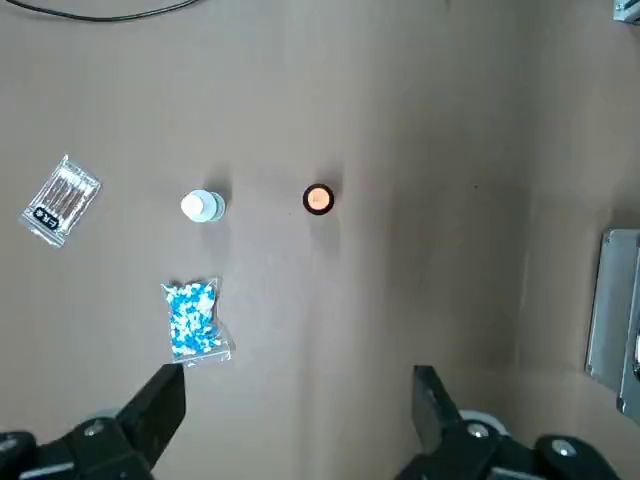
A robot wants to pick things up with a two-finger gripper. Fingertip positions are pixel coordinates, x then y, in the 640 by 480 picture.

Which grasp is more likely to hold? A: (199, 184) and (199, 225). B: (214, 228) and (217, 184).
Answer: A

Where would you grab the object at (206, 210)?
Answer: [[200, 227], [203, 183]]

